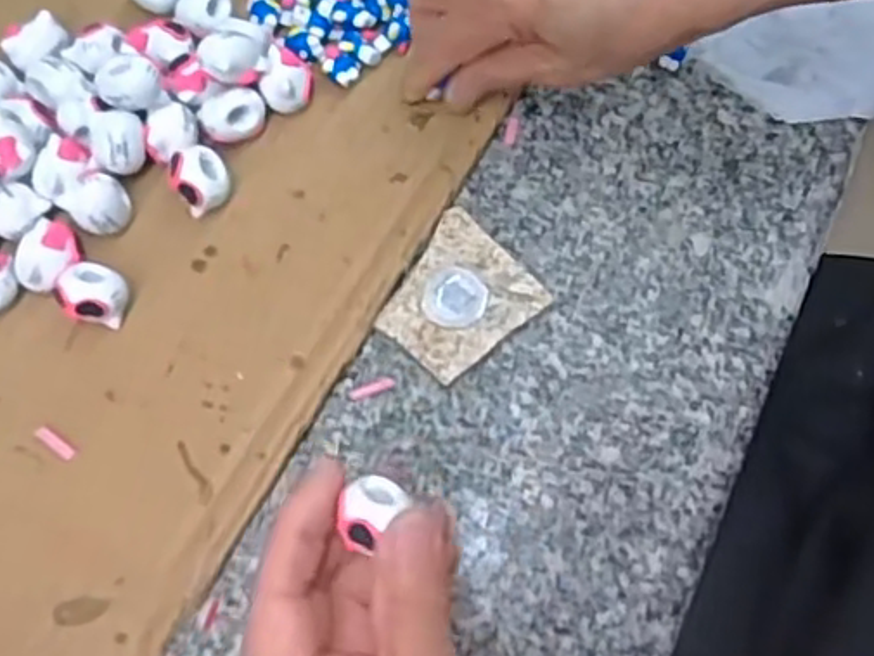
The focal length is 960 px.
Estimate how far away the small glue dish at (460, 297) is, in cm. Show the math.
Edge pixels: (421, 297), (490, 297)
True span ≈ 2.7 cm
Span in the image = 490 - 421 = 69 px
Distance from the camera = focal length * true span / span in the image = 960 * 2.7 / 69 = 37.6 cm
